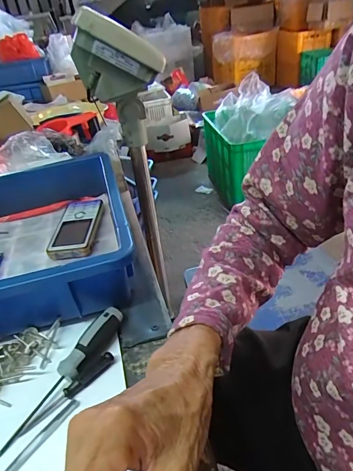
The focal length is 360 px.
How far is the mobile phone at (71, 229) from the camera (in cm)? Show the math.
Edges: (94, 199), (63, 259)
Actual size across the line of sight ≈ 9.5 cm
Apparent size = √((94 - 63)² + (259 - 199)²) = 68 px
Distance from the camera = focal length · actual size / apparent size = 360 · 9.5 / 68 = 50.3 cm
